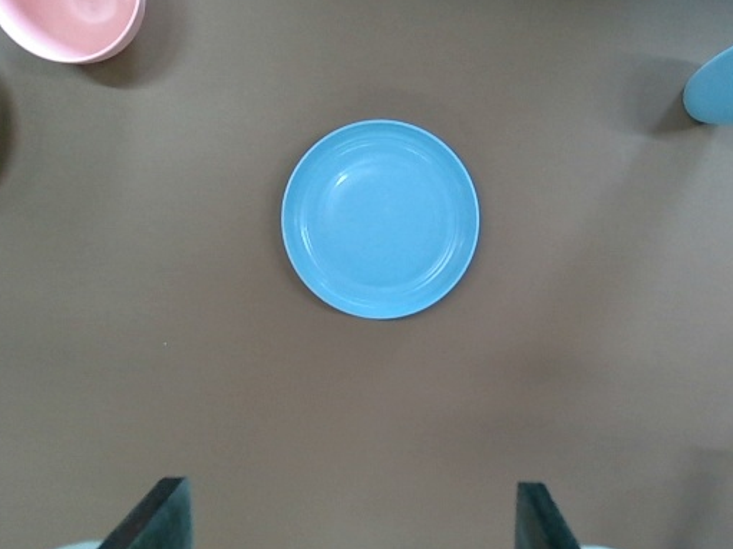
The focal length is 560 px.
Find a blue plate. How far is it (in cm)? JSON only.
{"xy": [380, 198], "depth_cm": 57.3}
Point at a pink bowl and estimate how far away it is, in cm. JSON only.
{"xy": [71, 3], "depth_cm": 53.0}
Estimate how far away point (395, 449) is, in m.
0.622
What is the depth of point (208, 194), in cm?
57.3
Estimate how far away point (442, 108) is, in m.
0.569
